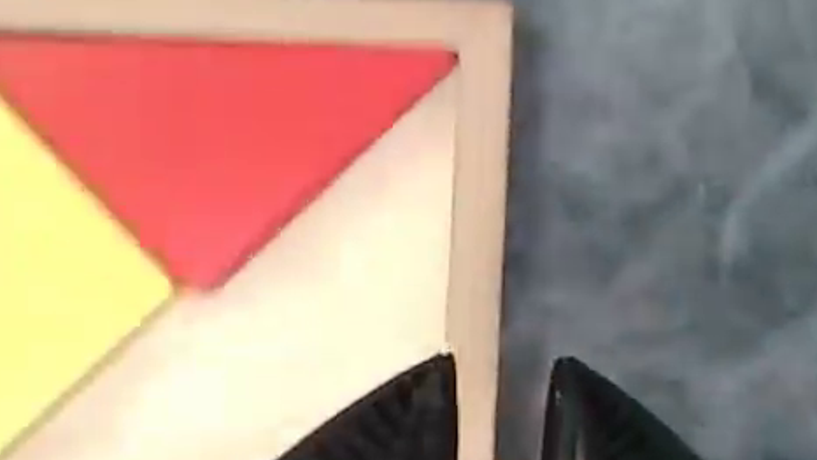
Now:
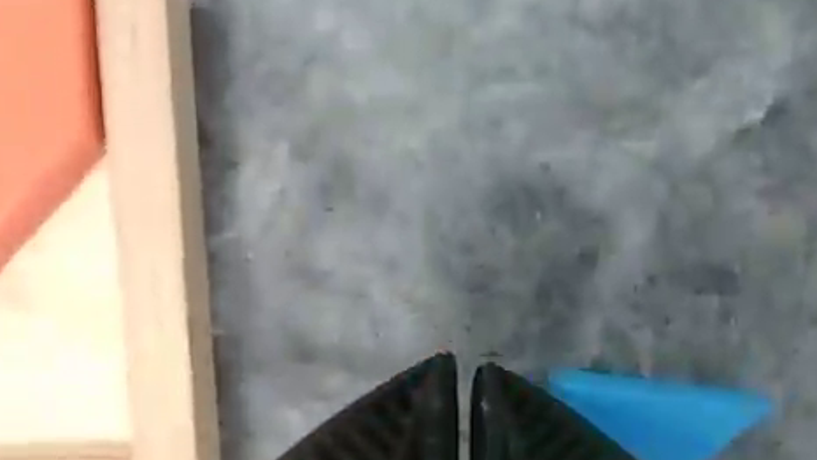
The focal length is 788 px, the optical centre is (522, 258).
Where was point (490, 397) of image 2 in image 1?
on the gripper
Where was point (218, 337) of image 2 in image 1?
hidden
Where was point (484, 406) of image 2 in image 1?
on the gripper
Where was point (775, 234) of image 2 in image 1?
out of view
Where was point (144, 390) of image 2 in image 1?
out of view
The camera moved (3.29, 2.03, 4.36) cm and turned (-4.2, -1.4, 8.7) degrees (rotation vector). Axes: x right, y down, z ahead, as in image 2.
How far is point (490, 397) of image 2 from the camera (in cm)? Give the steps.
Same point in image 1: it moves with the camera, so can't triangulate
Estimated depth ≈ 11.6 cm
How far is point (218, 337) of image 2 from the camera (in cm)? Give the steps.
Same point in image 1: hidden, so can't triangulate
Estimated depth ≈ 12.8 cm
